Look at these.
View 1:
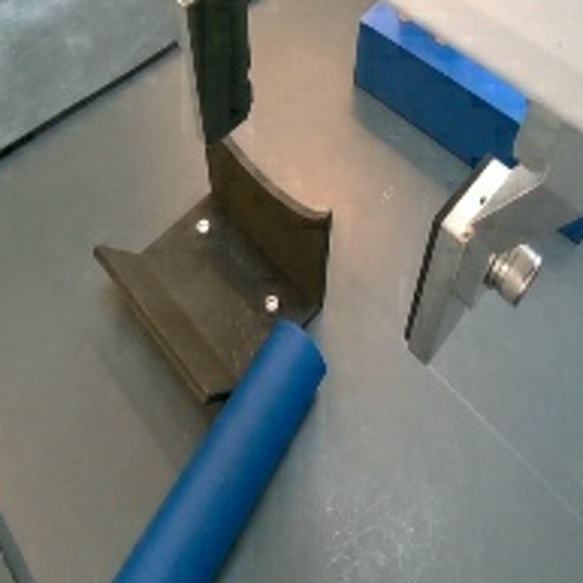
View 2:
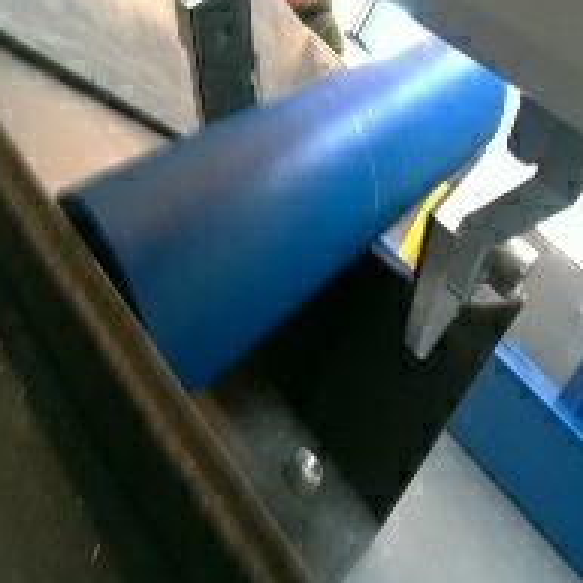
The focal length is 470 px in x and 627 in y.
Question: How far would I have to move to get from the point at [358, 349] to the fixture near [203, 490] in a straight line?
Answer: About 0.096 m.

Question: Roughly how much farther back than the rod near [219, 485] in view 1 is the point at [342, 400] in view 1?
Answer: About 0.065 m.

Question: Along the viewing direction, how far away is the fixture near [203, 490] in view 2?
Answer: About 0.065 m.

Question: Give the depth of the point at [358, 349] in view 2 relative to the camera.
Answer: About 0.155 m.

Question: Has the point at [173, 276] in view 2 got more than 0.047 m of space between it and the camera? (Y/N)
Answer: Y.

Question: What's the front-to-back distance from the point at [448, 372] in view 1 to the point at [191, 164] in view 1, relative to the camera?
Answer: About 0.087 m.

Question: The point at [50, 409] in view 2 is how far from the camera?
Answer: About 0.104 m.

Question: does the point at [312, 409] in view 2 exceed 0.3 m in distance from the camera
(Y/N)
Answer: N.

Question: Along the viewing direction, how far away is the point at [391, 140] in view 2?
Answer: About 0.128 m.

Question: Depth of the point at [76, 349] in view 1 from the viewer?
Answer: About 0.325 m.

